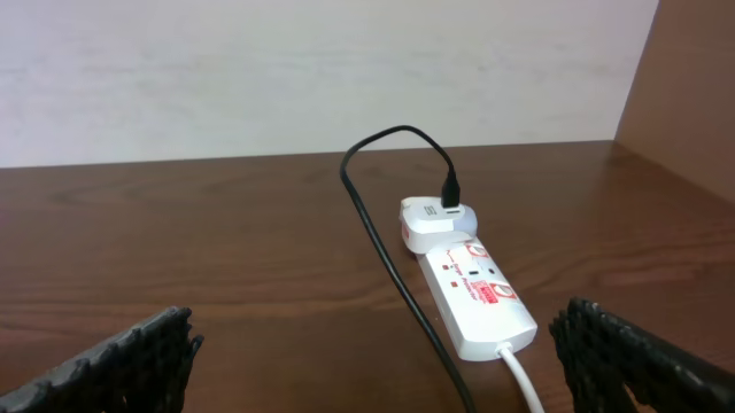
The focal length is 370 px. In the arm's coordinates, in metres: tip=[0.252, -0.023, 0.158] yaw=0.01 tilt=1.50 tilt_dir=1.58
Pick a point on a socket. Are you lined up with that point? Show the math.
Socket: at (477, 291)
Where the gripper would land if it went straight down: below the image
Error right in the image ≈ 0.092 m
Error up in the image ≈ 0.170 m
Image right, in the arm's axes = (cos(yaw), sin(yaw)) = (cos(0.01), sin(0.01)) = (1.000, 0.010)
Image up, in the arm's axes = (-sin(yaw), cos(yaw)) = (-0.010, 1.000)
Move = error right × image right + error up × image up = 0.092 × (1.000, 0.010) + 0.170 × (-0.010, 1.000) = (0.090, 0.171) m
Goal = tip + move = (0.252, -0.023) + (0.090, 0.171) = (0.342, 0.148) m
Length of the move = √(0.090² + 0.171²) = 0.193 m
Lined up (within 0.02 m)? 0.193 ≥ 0.02, so no
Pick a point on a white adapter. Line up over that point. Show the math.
White adapter: at (434, 220)
Where the gripper would land if it went straight down: below the image
Error right in the image ≈ 0.065 m
Error up in the image ≈ 0.247 m
Image right, in the arm's axes = (cos(yaw), sin(yaw)) = (cos(0.01), sin(0.01)) = (1.000, 0.010)
Image up, in the arm's axes = (-sin(yaw), cos(yaw)) = (-0.010, 1.000)
Move = error right × image right + error up × image up = 0.065 × (1.000, 0.010) + 0.247 × (-0.010, 1.000) = (0.063, 0.248) m
Goal = tip + move = (0.252, -0.023) + (0.063, 0.248) = (0.315, 0.225) m
Length of the move = √(0.063² + 0.248²) = 0.256 m
Lined up already (within 0.02 m)? 0.256 ≥ 0.02, so no
